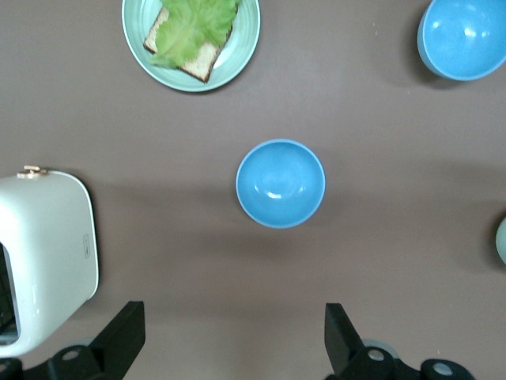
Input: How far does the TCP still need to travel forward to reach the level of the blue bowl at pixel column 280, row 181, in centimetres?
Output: 34.6cm along the approach axis.
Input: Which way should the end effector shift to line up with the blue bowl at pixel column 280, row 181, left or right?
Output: Right, judging by the image.
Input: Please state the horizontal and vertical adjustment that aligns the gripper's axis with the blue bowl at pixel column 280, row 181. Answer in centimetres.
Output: It's 5.0cm right and 5.1cm up.
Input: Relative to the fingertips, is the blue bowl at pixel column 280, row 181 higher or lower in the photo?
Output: In the photo, the blue bowl at pixel column 280, row 181 appears higher than the fingertips.
